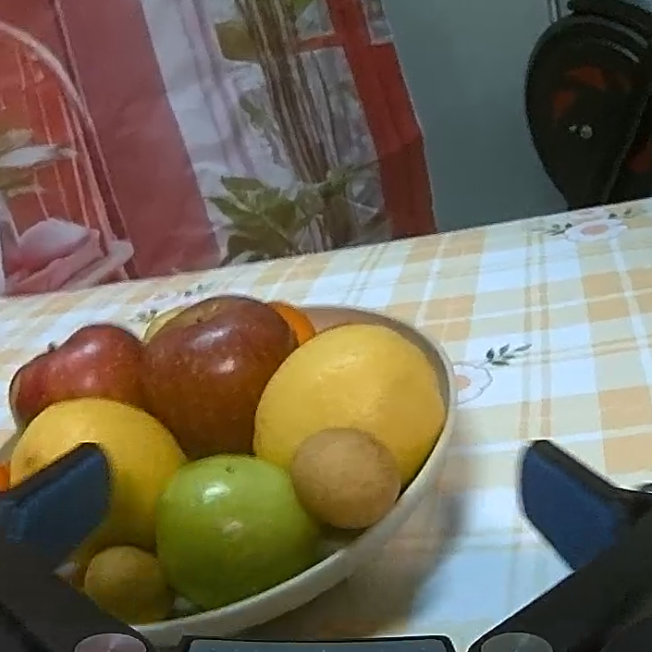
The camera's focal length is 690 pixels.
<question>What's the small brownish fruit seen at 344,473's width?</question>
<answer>1.2 in</answer>
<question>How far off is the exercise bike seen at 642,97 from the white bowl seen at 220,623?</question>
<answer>47.7 in</answer>
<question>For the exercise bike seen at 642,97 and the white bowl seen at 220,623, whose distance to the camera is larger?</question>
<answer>the exercise bike</answer>
